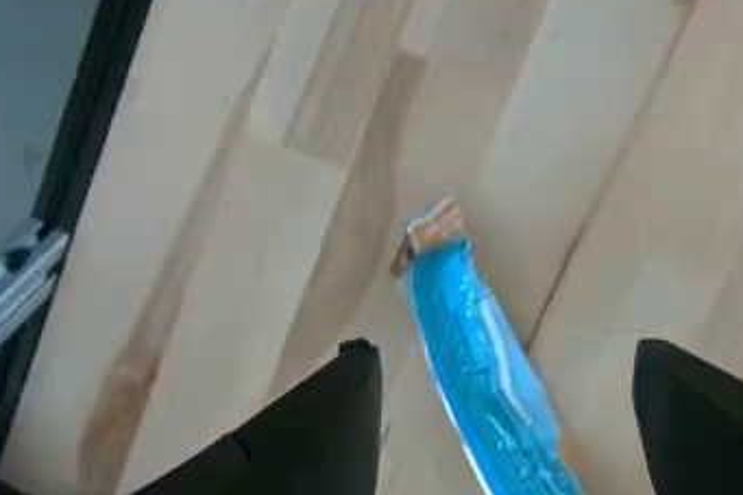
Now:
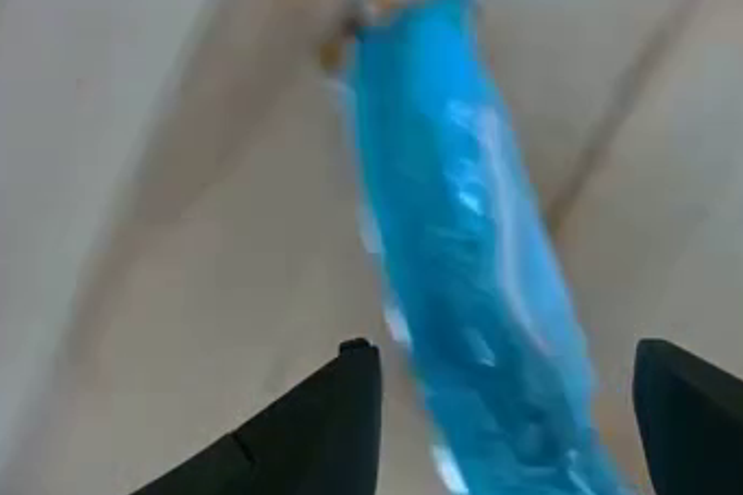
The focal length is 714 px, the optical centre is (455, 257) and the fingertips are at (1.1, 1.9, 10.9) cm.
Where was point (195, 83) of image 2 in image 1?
[320, 286]
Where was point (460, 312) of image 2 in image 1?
[482, 405]
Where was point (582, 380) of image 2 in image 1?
[552, 432]
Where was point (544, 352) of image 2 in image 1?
[527, 422]
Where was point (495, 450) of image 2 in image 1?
[508, 475]
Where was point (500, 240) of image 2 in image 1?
[499, 371]
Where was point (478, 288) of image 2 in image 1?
[490, 392]
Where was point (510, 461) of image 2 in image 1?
[516, 481]
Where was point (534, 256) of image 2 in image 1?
[518, 375]
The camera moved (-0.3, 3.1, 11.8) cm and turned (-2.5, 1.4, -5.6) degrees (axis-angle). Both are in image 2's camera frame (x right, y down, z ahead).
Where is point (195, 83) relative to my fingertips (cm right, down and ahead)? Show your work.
Match in image 1: (320, 286)
Lens distortion: small
Corrected for the turn = (320, 286) rotated by (2.5, -1.4, 5.6) degrees = (301, 241)
Shift in y = 241 − 83 = 158 px
Pixels from centre = 241 − 257 = -16 px
Depth = (focal length × move down − pixels from centre × move ahead) / shift = (714 × 3.1 − (-16) × 11.8) / 158 = (2213.4 − (-188.8)) / 158 = 2402.2 / 158 = 15.2 cm
Right of the camera = (x − centre x) × depth / focal length = (195 − 455) × 15.2 / 714 = -5.5 cm
Down from the camera = (y − centre y) × depth / focal length = (83 − 257) × 15.2 / 714 = -3.7 cm
From the fingertips = (right, down, depth) − fingertips = (-5.5, -3.7, 15.2) − (1.1, 1.9, 10.9) = (-6.6, -5.6, 4.3) cm
Between the fingers? no
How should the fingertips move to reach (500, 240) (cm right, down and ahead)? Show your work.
Match in image 1: (499, 371)
Lens distortion: small
Corrected for the turn = (499, 371) rotated by (2.5, -1.4, 5.6) degrees = (472, 342)
Shift in y = 342 − 240 = 102 px
Pixels from centre = 342 − 257 = 85 px
Depth = (focal length × move down − pixels from centre × move ahead) / shift = (714 × 3.1 − 85 × 11.8) / 102 = (2213.4 − 1003) / 102 = 1210.4 / 102 = 11.9 cm
Right of the camera = (x − centre x) × depth / focal length = (500 − 455) × 11.9 / 714 = 0.8 cm
Down from the camera = (y − centre y) × depth / focal length = (240 − 257) × 11.9 / 714 = -0.3 cm
From the fingertips = (right, down, depth) − fingertips = (0.8, -0.3, 11.9) − (1.1, 1.9, 10.9) = (-0.3, -2.2, 1.0) cm
Between the fingers? no
